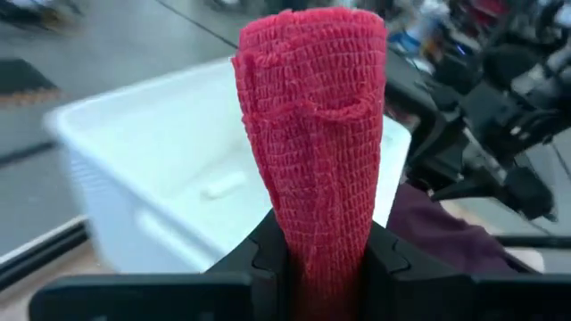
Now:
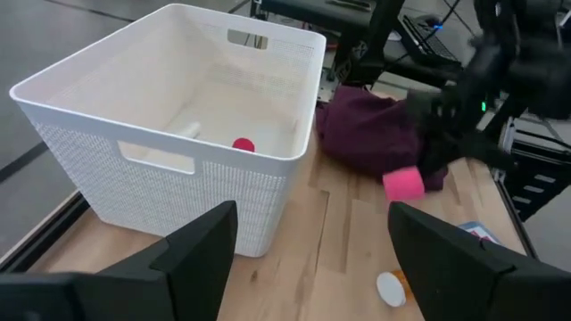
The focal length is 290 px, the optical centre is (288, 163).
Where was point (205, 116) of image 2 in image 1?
[249, 165]
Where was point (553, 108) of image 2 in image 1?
moved
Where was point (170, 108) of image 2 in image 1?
[216, 148]
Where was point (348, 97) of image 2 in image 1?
[413, 202]
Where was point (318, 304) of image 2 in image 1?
out of view
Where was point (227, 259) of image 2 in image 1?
on the gripper
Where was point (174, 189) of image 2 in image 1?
hidden
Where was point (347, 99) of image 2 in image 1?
[411, 204]
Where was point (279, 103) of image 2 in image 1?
hidden
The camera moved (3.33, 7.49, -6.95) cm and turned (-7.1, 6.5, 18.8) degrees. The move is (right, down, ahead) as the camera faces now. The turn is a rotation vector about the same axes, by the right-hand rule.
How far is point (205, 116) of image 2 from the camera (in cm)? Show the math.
Same point in image 1: (249, 165)
Lens distortion: small
With the camera's turn undone = (249, 165) rotated by (7.1, -6.5, -18.8) degrees = (212, 147)
Shift in y = 147 - 116 = 31 px
Pixels from centre = 147 - 163 = -16 px
Depth = (focal length * move down - pixels from centre * move ahead) / shift = (290 * 7.49 - (-16) * (-6.95)) / 31 = (2172.1 - 111.2) / 31 = 2060.9 / 31 = 66.5 cm
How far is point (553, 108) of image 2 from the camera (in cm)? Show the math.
Same point in image 1: it moved, so can't triangulate
Depth ≈ 32.5 cm
